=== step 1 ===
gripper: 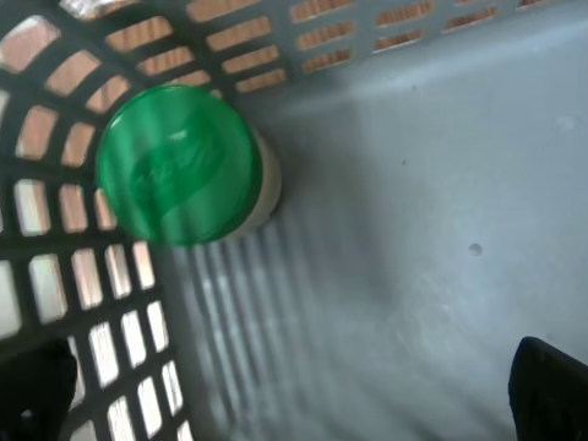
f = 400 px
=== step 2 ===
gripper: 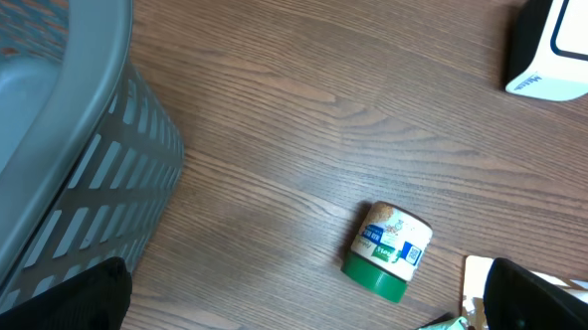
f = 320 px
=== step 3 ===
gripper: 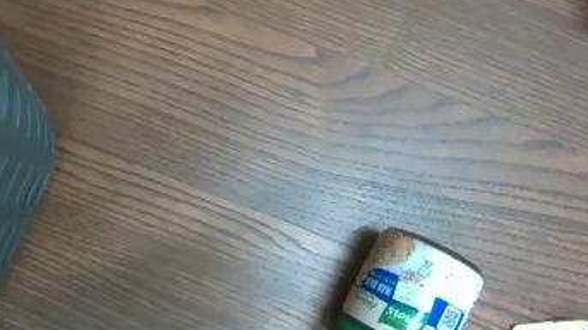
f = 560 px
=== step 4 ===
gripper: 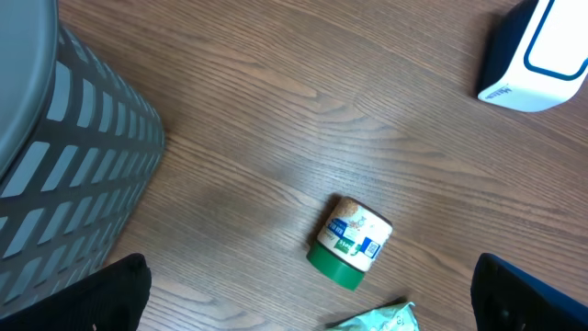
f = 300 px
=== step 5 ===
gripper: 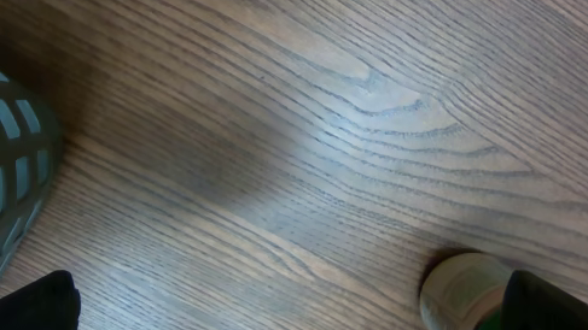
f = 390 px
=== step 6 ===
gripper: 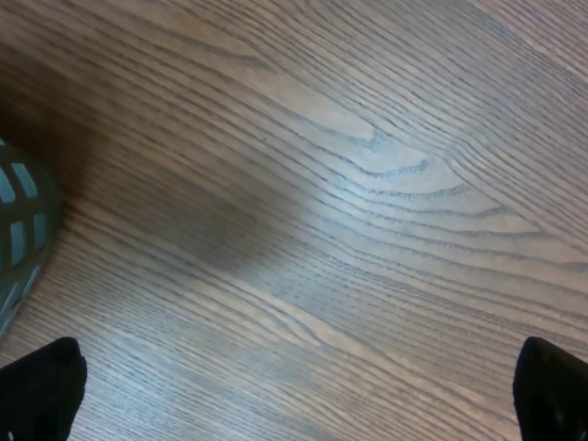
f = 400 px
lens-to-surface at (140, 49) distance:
221 mm
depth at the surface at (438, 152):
250 mm
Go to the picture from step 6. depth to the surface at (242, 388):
265 mm
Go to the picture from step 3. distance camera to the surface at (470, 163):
400 mm
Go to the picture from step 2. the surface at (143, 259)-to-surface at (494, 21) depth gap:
56 mm
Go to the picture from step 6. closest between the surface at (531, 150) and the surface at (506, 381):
The surface at (506, 381)
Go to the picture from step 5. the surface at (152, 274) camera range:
253 mm
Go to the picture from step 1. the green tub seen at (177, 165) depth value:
156 mm
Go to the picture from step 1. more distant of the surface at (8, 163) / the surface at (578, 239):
The surface at (578, 239)
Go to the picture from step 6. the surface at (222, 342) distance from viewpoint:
258 mm
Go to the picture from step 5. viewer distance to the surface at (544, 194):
277 mm
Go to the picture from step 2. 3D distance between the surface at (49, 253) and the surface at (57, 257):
10 mm
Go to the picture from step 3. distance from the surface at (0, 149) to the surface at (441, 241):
287 mm
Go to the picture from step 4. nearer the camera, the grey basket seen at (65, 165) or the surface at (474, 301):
The surface at (474, 301)
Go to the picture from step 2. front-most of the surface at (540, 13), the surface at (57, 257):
The surface at (57, 257)
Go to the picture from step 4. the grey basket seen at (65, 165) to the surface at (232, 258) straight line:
243 mm
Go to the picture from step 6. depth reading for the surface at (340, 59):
234 mm
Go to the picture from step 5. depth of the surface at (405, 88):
250 mm
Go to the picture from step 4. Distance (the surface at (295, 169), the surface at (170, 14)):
242 mm
